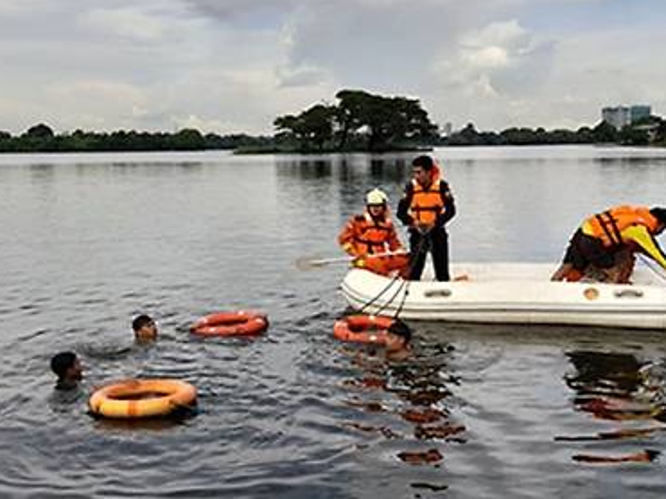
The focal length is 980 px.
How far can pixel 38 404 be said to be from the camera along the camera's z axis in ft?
29.9

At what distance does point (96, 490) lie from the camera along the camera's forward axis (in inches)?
272

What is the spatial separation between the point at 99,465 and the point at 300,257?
12908 millimetres

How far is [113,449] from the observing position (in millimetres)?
7740

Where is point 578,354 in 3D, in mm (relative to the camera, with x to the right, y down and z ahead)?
(2688, 1148, 10743)

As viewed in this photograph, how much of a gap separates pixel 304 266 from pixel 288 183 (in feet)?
111

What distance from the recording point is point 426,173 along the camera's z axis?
13.4 meters

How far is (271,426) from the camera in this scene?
832 centimetres

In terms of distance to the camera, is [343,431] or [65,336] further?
[65,336]

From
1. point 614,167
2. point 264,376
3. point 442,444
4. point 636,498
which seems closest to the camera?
point 636,498

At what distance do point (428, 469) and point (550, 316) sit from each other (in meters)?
5.21

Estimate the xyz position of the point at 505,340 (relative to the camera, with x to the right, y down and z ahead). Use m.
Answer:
(2.03, 1.07, 11.56)

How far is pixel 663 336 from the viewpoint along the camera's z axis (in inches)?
449

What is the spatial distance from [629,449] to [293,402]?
3.00 metres

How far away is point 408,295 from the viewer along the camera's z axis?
41.3 ft

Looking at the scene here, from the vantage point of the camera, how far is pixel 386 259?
45.3 ft

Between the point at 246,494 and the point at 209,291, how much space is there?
30.5ft

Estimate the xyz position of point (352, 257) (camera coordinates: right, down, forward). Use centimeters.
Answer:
(29, 12, 1432)

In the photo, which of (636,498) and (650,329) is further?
(650,329)

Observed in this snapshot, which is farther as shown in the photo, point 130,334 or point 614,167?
point 614,167

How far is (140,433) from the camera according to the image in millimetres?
8097

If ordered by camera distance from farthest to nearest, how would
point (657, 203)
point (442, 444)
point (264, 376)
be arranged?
1. point (657, 203)
2. point (264, 376)
3. point (442, 444)

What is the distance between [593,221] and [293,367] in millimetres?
4587
